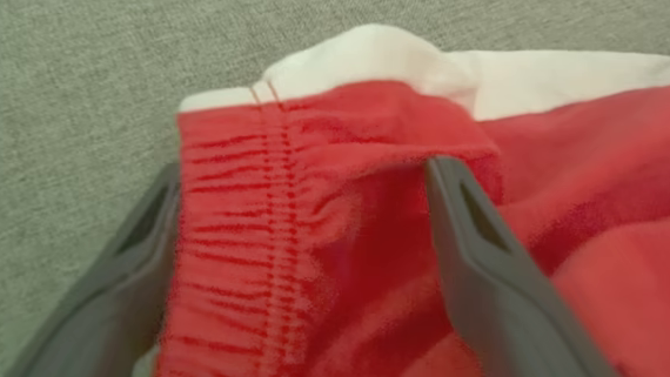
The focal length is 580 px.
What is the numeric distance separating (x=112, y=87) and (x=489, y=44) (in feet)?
0.360

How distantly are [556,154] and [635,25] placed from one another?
0.087 metres

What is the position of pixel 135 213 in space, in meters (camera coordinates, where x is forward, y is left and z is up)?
(0.094, 0.033, -0.004)

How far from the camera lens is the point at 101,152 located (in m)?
0.122

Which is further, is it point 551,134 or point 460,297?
point 551,134

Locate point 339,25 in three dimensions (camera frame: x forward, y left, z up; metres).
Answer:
(0.159, -0.001, 0.046)

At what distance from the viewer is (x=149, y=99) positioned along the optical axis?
131 millimetres

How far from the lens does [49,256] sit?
0.362 feet

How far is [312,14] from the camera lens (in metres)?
0.158

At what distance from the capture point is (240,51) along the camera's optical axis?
0.145m

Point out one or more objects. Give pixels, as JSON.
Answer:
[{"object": "gathered elastic waistband", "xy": [246, 240]}]

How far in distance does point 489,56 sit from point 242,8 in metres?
0.073

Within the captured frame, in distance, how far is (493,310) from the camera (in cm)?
7.9

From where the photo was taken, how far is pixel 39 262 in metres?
0.109

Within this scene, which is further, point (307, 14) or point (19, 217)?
point (307, 14)

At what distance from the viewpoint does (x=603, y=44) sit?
0.616 feet

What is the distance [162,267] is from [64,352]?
0.022m
